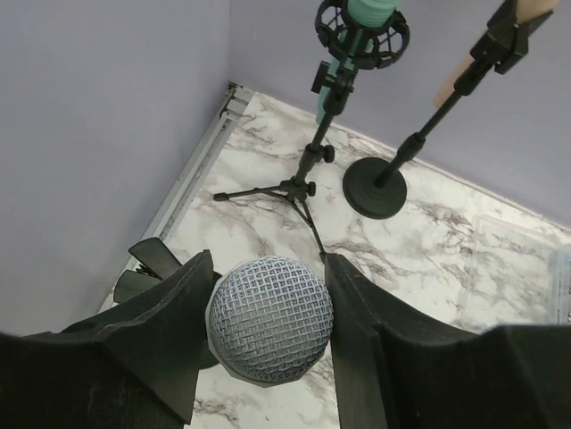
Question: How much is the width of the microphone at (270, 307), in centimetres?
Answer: 4.3

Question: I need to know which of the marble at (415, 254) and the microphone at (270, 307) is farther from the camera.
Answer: marble

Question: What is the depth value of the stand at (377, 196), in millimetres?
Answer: 566

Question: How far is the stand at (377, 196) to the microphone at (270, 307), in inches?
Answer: 18.7

